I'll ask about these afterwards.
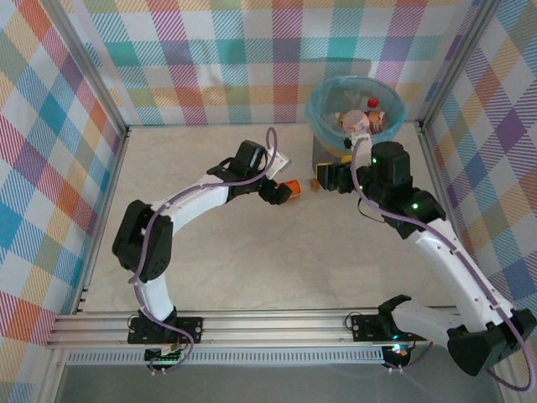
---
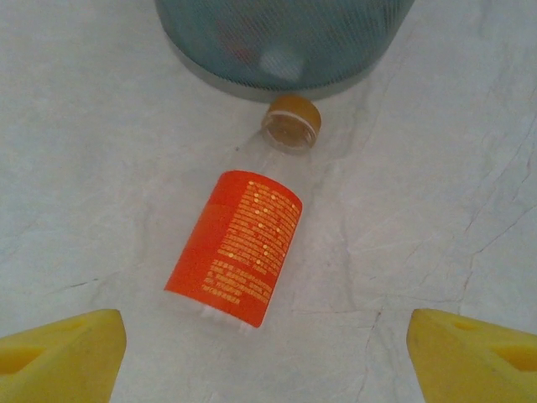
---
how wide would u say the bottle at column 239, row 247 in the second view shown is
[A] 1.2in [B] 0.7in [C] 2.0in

[C] 2.0in

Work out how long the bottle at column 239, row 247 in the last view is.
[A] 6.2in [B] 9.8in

[A] 6.2in

